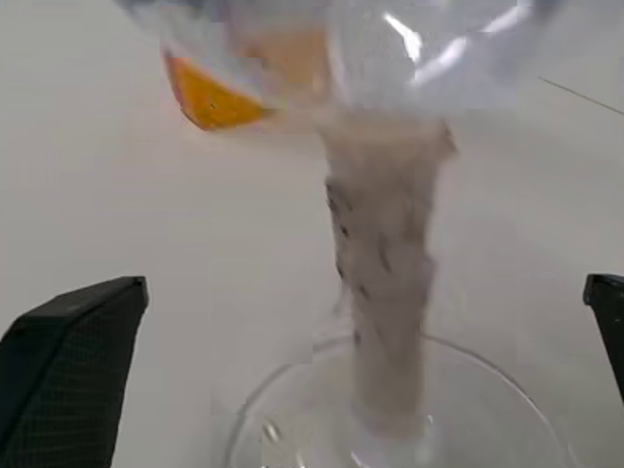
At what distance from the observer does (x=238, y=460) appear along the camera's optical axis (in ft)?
0.407

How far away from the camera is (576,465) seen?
118 millimetres

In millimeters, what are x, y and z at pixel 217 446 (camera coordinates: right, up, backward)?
(-19, -43, -127)

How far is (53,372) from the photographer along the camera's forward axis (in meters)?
0.067

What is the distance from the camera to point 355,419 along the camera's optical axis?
12.8 cm

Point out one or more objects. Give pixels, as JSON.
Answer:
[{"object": "wine glass", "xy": [387, 317]}]

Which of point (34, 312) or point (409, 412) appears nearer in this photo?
point (34, 312)

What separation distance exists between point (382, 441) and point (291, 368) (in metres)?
0.025

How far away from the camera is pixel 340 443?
0.125 metres

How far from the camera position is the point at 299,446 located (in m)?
0.126

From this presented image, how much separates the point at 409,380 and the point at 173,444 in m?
0.050

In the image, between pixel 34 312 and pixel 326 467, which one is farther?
pixel 326 467

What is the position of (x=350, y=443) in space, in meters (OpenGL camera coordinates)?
(0.008, -0.042, -0.125)

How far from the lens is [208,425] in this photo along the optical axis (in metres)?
0.130

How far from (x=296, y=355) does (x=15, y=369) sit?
0.256 ft

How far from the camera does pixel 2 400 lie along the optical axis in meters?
0.062

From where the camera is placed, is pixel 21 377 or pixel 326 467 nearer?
pixel 21 377

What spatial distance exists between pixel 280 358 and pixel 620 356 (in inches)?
2.74
